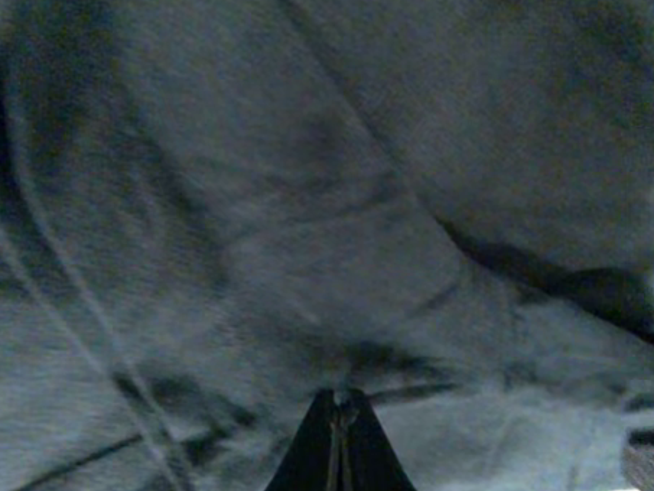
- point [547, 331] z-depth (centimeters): 17.9
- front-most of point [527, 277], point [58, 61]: point [58, 61]
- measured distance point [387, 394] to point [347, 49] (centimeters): 10.6
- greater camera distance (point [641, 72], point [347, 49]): point [641, 72]
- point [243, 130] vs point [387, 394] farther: point [387, 394]
